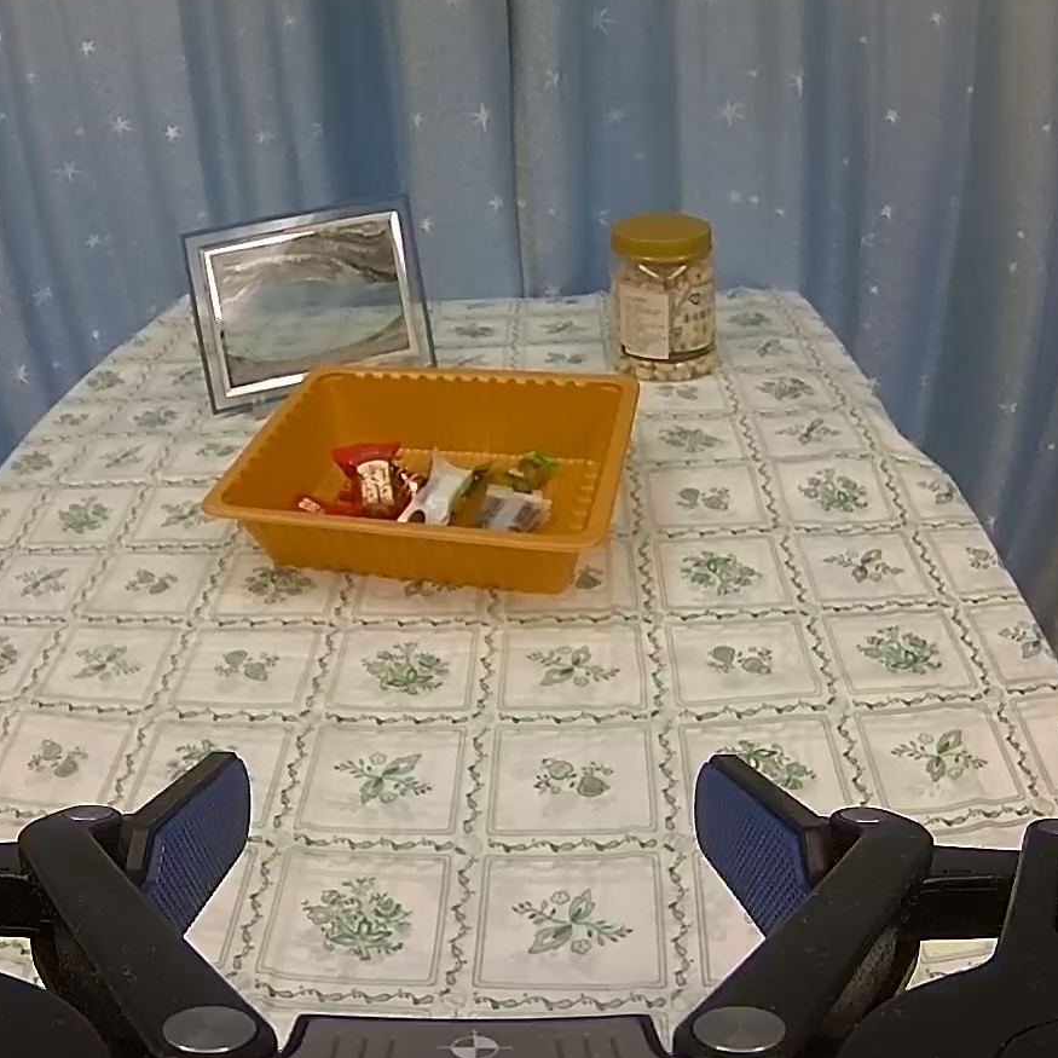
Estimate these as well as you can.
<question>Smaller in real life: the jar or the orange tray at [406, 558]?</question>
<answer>The jar.</answer>
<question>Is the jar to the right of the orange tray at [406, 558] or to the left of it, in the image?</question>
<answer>Right.</answer>
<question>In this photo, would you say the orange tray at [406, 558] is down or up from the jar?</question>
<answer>Down.</answer>
